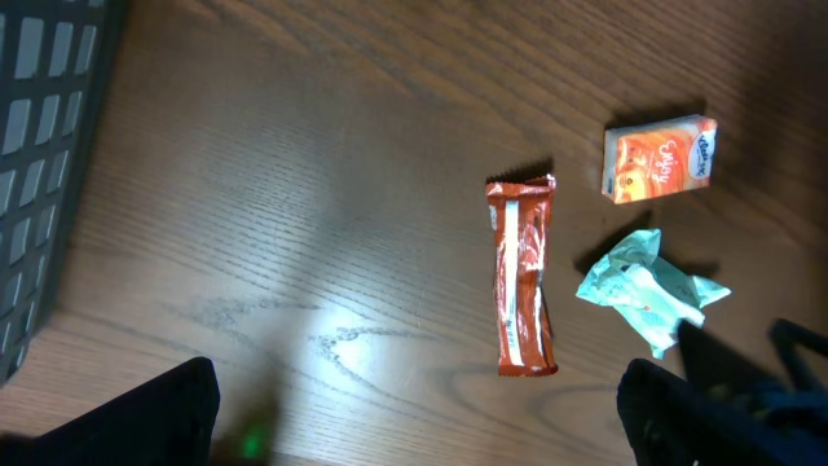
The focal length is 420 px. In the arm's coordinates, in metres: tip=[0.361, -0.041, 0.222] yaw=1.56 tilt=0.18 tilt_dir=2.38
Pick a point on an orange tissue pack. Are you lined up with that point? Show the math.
Orange tissue pack: pixel (660, 153)
Spot straight below the gripper: (377, 179)
Error right in the picture ≈ 0.198 m
Error up in the picture ≈ 0.025 m
Picture right, in the arm's axes = (cos(yaw), sin(yaw)) = (cos(1.56), sin(1.56)) = (0.011, 1.000)
Picture up, in the arm's axes = (-sin(yaw), cos(yaw)) = (-1.000, 0.011)
Move = error right · picture right + error up · picture up = 0.198 · (0.011, 1.000) + 0.025 · (-1.000, 0.011) = (-0.023, 0.198) m
Target = tip + move = (0.361, -0.041) + (-0.023, 0.198) = (0.338, 0.157) m
Length of the move = √((-0.023)² + 0.198²) = 0.199 m
Lined up (within 0.02 m)? 0.199 ≥ 0.02, so no
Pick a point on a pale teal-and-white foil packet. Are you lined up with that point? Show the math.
Pale teal-and-white foil packet: pixel (634, 282)
Spot straight below the gripper: (377, 179)
Error right in the picture ≈ 0.192 m
Error up in the picture ≈ -0.071 m
Picture right, in the arm's axes = (cos(yaw), sin(yaw)) = (cos(1.56), sin(1.56)) = (0.011, 1.000)
Picture up, in the arm's axes = (-sin(yaw), cos(yaw)) = (-1.000, 0.011)
Move = error right · picture right + error up · picture up = 0.192 · (0.011, 1.000) + (-0.071) · (-1.000, 0.011) = (0.073, 0.191) m
Target = tip + move = (0.361, -0.041) + (0.073, 0.191) = (0.434, 0.150) m
Length of the move = √(0.073² + 0.191²) = 0.204 m
Lined up (within 0.02 m)? 0.204 ≥ 0.02, so no
